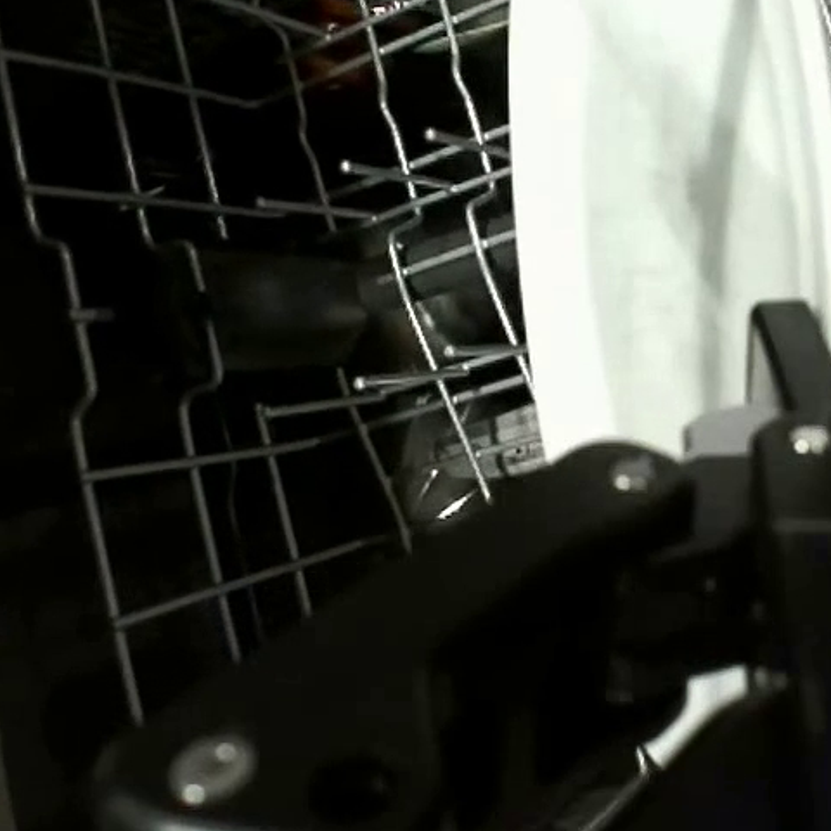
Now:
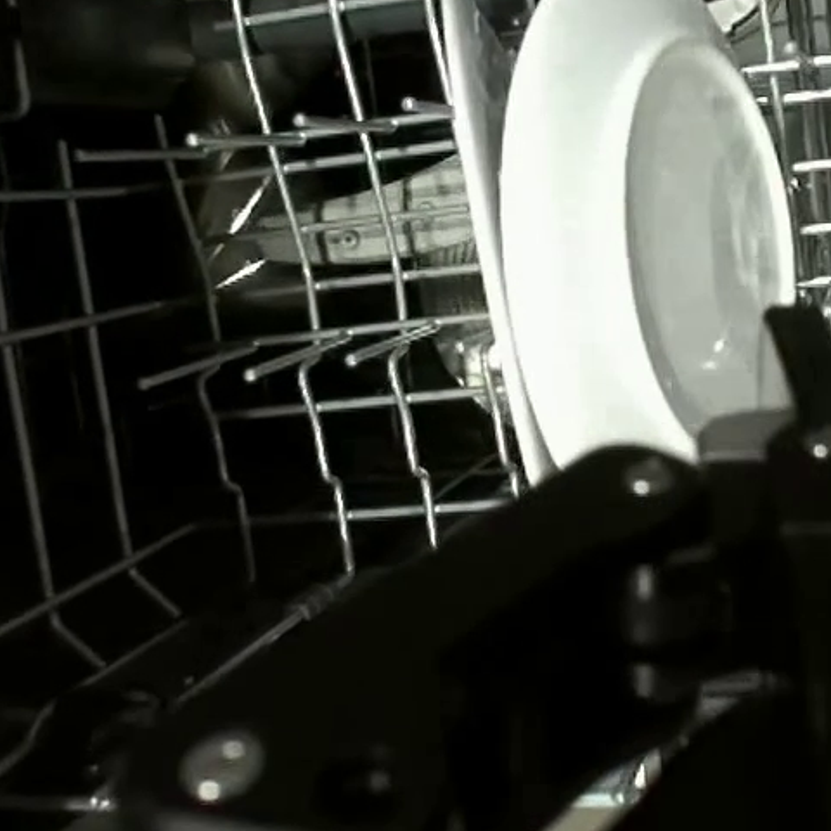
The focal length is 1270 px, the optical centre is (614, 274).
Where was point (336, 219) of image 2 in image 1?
[510, 439]
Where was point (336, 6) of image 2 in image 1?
[480, 244]
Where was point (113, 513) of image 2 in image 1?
hidden
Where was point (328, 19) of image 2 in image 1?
[474, 258]
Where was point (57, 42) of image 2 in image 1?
[242, 315]
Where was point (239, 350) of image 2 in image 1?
hidden
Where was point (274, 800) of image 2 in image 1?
on the gripper
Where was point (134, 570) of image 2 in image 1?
hidden
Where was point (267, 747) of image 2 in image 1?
on the gripper
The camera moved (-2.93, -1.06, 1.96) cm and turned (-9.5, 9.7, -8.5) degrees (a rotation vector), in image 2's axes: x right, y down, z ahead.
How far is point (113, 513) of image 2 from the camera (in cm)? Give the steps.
In image 1: hidden, so can't triangulate
Depth by eye ≈ 53.9 cm
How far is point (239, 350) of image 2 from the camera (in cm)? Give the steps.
In image 1: hidden, so can't triangulate
Depth by eye ≈ 55.5 cm
